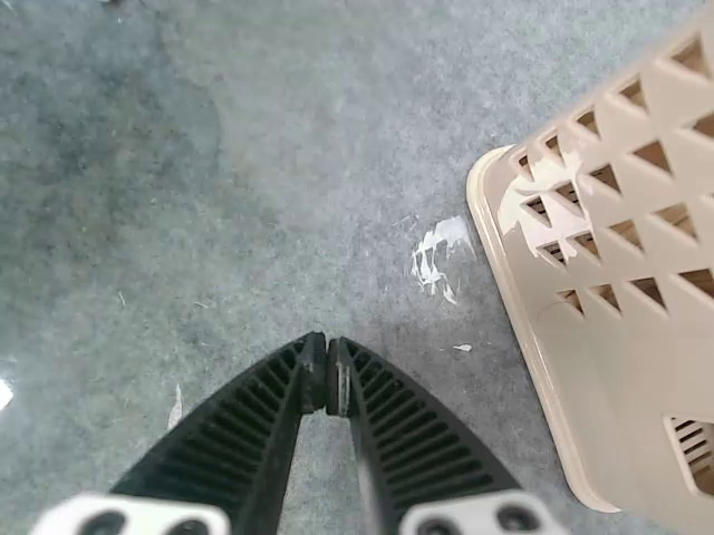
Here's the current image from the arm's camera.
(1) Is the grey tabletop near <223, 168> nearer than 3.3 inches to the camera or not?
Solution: No
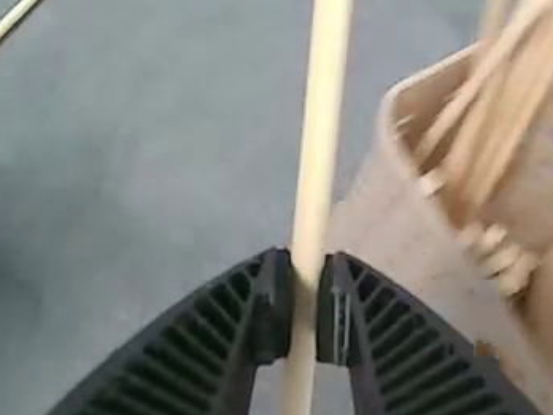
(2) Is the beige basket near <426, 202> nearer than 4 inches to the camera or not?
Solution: No
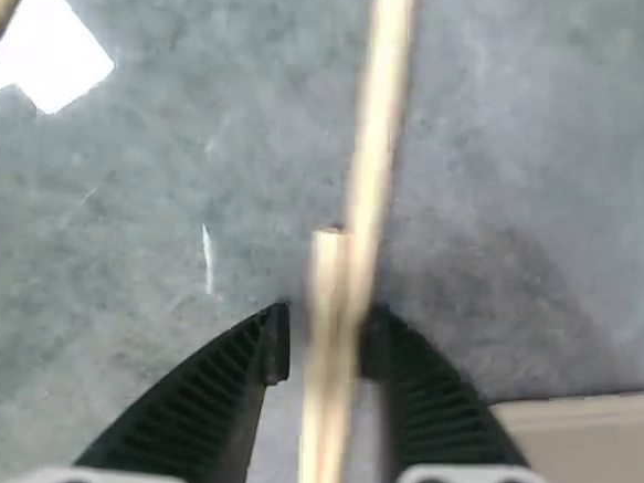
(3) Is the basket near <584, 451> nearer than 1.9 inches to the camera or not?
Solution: No
